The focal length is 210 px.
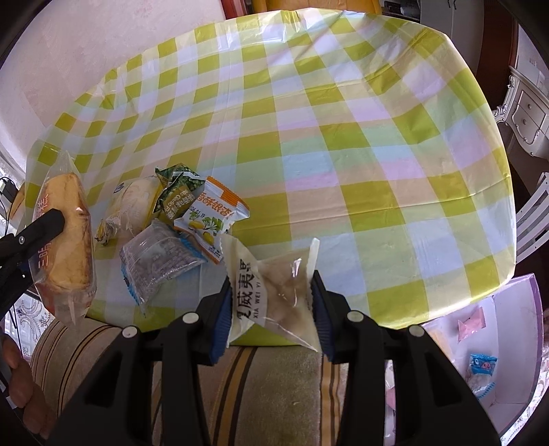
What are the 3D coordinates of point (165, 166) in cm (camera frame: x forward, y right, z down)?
(28.1, -16.4, -9.0)

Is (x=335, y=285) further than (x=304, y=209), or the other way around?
(x=304, y=209)

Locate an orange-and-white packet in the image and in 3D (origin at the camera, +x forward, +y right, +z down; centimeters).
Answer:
(212,212), at (18.3, -5.4, -1.2)

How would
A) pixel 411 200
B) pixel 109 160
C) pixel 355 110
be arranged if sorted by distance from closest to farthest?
pixel 411 200, pixel 355 110, pixel 109 160

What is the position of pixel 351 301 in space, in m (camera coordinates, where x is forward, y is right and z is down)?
(0.154, 0.062, 0.060)

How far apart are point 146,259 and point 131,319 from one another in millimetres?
83

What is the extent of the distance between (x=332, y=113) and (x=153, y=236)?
11.15 inches

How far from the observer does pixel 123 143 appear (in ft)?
1.205

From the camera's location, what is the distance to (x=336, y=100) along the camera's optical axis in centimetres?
28.4

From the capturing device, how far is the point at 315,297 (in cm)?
10.2

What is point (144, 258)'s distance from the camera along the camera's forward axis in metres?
0.161

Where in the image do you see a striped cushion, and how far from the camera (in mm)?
(274,377), 122 mm

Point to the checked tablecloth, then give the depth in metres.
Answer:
(343, 154), 0.233 metres

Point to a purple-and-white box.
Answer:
[515,308]

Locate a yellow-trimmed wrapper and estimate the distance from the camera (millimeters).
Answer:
(133, 202), 201 millimeters

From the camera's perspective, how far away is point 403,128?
0.234 metres

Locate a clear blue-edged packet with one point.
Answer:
(157, 260)

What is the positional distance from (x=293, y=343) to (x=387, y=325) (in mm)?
78

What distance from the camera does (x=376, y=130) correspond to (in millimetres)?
243

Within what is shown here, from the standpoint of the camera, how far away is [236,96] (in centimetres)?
35.0

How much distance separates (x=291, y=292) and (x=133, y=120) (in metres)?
0.554

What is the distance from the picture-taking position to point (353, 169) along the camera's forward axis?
219 millimetres

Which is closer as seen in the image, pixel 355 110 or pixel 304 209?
pixel 304 209
